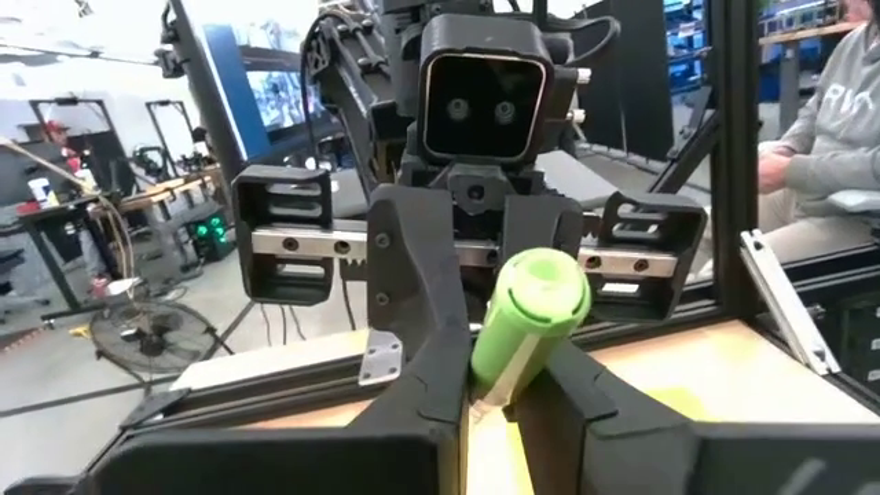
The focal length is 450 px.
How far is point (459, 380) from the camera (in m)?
0.07
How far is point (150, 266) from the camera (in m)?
3.94
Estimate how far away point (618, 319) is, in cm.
19.8
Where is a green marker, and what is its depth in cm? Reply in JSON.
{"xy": [542, 300], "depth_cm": 6.3}
